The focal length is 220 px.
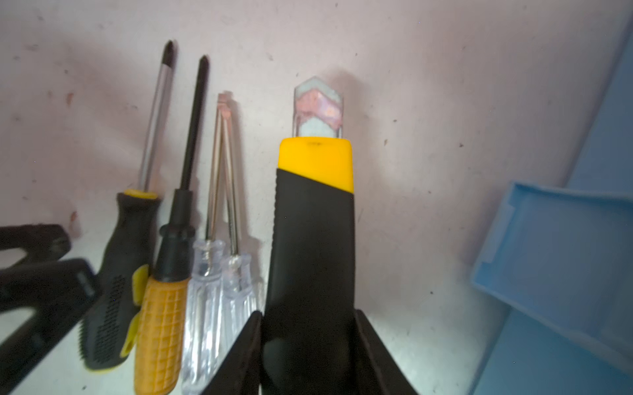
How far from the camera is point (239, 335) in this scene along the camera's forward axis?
71 millimetres

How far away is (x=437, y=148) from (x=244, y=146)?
9.8cm

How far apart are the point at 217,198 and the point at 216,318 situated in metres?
0.06

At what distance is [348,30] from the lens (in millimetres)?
110

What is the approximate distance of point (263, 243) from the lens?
4.67 inches

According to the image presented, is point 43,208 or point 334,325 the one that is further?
point 43,208

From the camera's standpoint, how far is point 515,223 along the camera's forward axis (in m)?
0.10

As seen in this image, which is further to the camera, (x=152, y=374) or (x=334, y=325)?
(x=152, y=374)

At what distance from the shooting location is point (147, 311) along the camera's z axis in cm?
10.5

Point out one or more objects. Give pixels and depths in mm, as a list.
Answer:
- utility knife (313, 222): 81 mm

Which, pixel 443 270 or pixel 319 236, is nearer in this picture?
pixel 319 236

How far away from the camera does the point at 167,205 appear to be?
0.402 ft

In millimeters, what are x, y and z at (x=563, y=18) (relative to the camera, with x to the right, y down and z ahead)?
(120, -77, 102)

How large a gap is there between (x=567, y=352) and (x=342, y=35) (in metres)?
0.16

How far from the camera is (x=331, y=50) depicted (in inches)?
4.39

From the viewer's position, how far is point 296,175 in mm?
83

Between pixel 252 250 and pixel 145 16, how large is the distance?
13.1 centimetres

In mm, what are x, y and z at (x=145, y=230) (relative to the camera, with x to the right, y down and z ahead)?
(-80, 16, 113)
